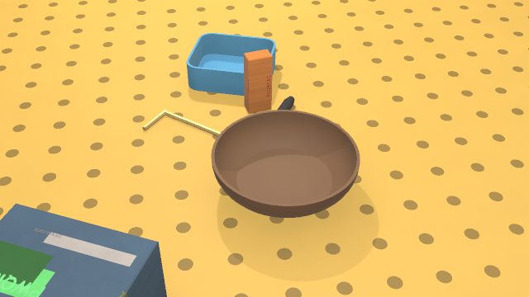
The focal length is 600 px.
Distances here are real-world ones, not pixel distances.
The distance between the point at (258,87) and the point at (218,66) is 3.5 in.
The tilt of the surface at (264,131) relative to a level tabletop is 55 degrees.
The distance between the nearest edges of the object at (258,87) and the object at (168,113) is 1.5 in.
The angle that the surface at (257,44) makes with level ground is 90 degrees.
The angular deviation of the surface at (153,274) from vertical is 0 degrees.
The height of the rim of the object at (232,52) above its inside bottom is 0.9 in.
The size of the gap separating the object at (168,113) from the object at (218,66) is 1.7 in.
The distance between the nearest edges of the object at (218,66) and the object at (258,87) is 0.4 in.
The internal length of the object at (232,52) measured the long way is 2.9 in.
